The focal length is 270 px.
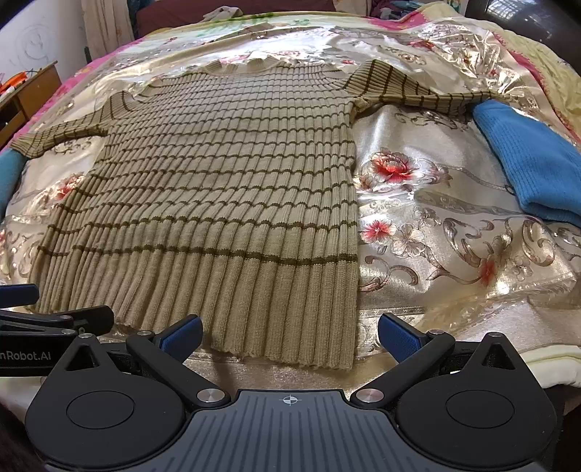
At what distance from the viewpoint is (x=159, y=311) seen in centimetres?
16.5

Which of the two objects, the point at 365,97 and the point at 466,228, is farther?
the point at 365,97

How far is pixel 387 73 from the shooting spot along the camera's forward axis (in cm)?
31.0

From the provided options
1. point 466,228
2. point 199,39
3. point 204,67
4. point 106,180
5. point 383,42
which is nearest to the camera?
point 466,228

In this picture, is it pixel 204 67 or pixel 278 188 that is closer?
pixel 278 188

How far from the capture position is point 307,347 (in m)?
0.15

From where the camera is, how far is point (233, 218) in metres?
0.19

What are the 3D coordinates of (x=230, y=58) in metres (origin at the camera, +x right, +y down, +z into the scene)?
(-0.137, -0.433, 0.484)

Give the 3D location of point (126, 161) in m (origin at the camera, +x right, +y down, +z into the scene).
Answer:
(-0.201, -0.110, 0.272)

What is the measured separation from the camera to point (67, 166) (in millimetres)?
294

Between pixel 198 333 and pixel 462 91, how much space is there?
0.61 m

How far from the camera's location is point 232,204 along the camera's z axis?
0.21m

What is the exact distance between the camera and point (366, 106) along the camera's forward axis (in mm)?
303

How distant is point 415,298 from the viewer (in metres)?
0.16

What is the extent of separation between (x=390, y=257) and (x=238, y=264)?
0.334 feet

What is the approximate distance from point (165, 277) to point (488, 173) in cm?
35.8

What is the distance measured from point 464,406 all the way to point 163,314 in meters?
0.17

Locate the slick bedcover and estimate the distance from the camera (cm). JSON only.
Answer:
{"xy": [454, 225], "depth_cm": 18.6}
